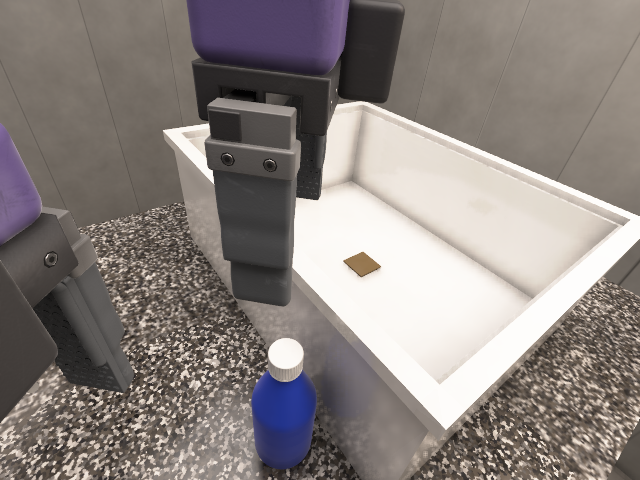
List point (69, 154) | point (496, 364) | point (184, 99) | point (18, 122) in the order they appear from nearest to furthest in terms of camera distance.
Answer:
point (496, 364) < point (18, 122) < point (69, 154) < point (184, 99)

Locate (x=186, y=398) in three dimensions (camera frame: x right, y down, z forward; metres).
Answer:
(-0.174, 0.206, 0.443)

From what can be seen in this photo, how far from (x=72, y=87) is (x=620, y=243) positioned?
179.8cm

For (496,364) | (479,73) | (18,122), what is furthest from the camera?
(18,122)

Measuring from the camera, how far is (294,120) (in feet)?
0.372

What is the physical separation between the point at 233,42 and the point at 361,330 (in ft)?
0.741

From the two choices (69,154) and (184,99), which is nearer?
(69,154)

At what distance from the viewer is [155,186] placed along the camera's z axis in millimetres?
1814

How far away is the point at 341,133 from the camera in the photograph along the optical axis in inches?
30.73

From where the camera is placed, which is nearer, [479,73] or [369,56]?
[369,56]

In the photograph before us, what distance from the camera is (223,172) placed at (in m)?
0.122

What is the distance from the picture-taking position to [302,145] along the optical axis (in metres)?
0.228

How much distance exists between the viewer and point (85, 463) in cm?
37.8

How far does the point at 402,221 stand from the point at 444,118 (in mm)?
790

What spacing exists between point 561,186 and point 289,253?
21.48 inches

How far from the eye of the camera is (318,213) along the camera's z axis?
0.757 m

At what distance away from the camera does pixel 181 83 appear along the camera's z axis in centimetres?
162.3

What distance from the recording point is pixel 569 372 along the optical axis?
0.520 metres

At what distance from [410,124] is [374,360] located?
0.562 m

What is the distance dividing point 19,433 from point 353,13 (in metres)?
0.547

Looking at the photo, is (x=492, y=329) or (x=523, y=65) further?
(x=523, y=65)

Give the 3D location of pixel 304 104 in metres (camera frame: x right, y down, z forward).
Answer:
(-0.005, -0.047, 0.118)

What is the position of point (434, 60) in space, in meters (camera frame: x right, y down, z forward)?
(0.437, -0.685, 1.297)
